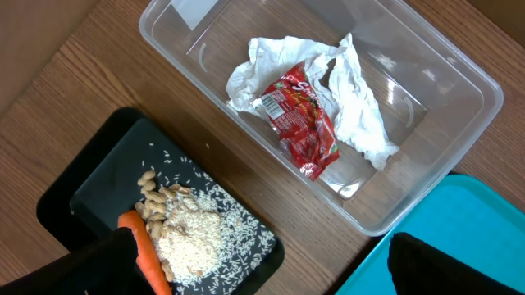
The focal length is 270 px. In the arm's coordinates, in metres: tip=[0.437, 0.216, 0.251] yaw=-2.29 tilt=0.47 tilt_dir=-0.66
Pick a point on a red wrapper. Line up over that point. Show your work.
Red wrapper: at (289, 102)
Spot straight below the gripper: (268, 177)
Offset right in the image ≈ 0.023 m
Offset up in the image ≈ 0.088 m
Image right, in the arm's axes = (cos(yaw), sin(yaw)) = (cos(-2.29), sin(-2.29)) = (-0.659, -0.752)
Image up, in the arm's axes = (-sin(yaw), cos(yaw)) = (0.752, -0.659)
Move = offset right · image right + offset up · image up = 0.023 · (-0.659, -0.752) + 0.088 · (0.752, -0.659) = (0.051, -0.075) m
Goal = tip + move = (0.437, 0.216) + (0.051, -0.075) = (0.488, 0.141) m
Distance to move = √(0.051² + (-0.075)²) = 0.091 m
Lined up to begin with (within 0.02 m)? 0.091 ≥ 0.02, so no
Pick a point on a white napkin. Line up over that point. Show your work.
White napkin: at (349, 102)
Spot straight below the gripper: (268, 177)
Offset right in the image ≈ 0.095 m
Offset up in the image ≈ 0.091 m
Image right, in the arm's axes = (cos(yaw), sin(yaw)) = (cos(-2.29), sin(-2.29)) = (-0.659, -0.752)
Image up, in the arm's axes = (-sin(yaw), cos(yaw)) = (0.752, -0.659)
Move = offset right · image right + offset up · image up = 0.095 · (-0.659, -0.752) + 0.091 · (0.752, -0.659) = (0.006, -0.131) m
Goal = tip + move = (0.437, 0.216) + (0.006, -0.131) = (0.443, 0.085) m
Distance to move = √(0.006² + (-0.131)²) = 0.131 m
Lined up to begin with (within 0.02 m)? 0.131 ≥ 0.02, so no
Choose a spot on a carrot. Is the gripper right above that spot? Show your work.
Carrot: at (130, 220)
Spot straight below the gripper: (268, 177)
Offset right in the image ≈ -0.172 m
Offset up in the image ≈ -0.055 m
Image right, in the arm's axes = (cos(yaw), sin(yaw)) = (cos(-2.29), sin(-2.29)) = (-0.659, -0.752)
Image up, in the arm's axes = (-sin(yaw), cos(yaw)) = (0.752, -0.659)
Move = offset right · image right + offset up · image up = -0.172 · (-0.659, -0.752) + (-0.055) · (0.752, -0.659) = (0.072, 0.166) m
Goal = tip + move = (0.437, 0.216) + (0.072, 0.166) = (0.509, 0.382) m
Distance to move = √(0.072² + 0.166²) = 0.181 m
Lined up (within 0.02 m)? 0.181 ≥ 0.02, so no
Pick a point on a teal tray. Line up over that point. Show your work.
Teal tray: at (463, 220)
Spot straight below the gripper: (268, 177)
Offset right in the image ≈ 0.248 m
Offset up in the image ≈ -0.050 m
Image right, in the arm's axes = (cos(yaw), sin(yaw)) = (cos(-2.29), sin(-2.29)) = (-0.659, -0.752)
Image up, in the arm's axes = (-sin(yaw), cos(yaw)) = (0.752, -0.659)
Move = offset right · image right + offset up · image up = 0.248 · (-0.659, -0.752) + (-0.050) · (0.752, -0.659) = (-0.201, -0.154) m
Goal = tip + move = (0.437, 0.216) + (-0.201, -0.154) = (0.236, 0.062) m
Distance to move = √((-0.201)² + (-0.154)²) = 0.253 m
Lined up to begin with (within 0.02 m)? 0.253 ≥ 0.02, so no
